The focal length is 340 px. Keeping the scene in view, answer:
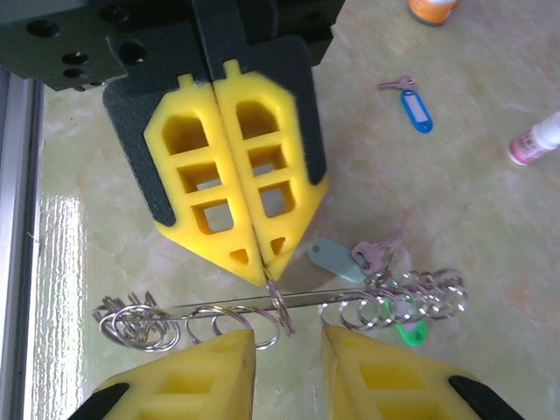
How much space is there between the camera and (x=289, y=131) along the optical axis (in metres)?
0.092

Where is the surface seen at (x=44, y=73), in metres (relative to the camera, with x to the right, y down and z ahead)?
(-0.067, -0.039, 0.095)

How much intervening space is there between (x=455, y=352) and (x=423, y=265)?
6.6 cm

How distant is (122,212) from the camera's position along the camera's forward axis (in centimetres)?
23.6

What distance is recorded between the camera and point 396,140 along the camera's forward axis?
31.3 cm

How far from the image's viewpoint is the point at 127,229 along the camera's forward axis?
9.15 inches

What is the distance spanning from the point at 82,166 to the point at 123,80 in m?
0.192

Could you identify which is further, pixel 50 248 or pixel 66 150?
pixel 66 150

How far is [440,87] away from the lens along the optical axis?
1.160 feet

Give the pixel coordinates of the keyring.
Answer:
[280, 305]

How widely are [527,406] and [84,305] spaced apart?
312 mm

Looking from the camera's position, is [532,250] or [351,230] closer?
[351,230]

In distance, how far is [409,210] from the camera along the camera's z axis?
28.6 centimetres

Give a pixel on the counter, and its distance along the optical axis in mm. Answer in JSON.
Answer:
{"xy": [490, 245], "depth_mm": 290}

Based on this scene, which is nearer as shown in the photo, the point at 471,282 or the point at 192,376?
the point at 192,376

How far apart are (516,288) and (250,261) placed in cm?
27.4

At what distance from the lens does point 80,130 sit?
0.252 metres

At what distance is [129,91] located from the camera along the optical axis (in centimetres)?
8.2

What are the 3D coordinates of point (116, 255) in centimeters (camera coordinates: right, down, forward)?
(-11.0, 3.0, 22.4)
